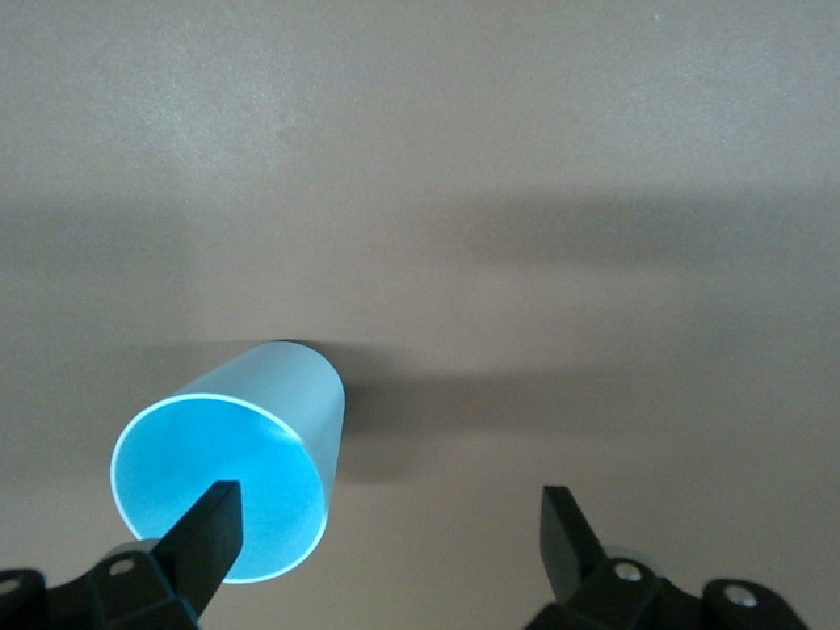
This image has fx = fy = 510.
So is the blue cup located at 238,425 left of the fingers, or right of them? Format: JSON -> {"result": "left"}
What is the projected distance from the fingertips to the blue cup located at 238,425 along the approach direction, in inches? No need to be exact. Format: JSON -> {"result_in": 3}
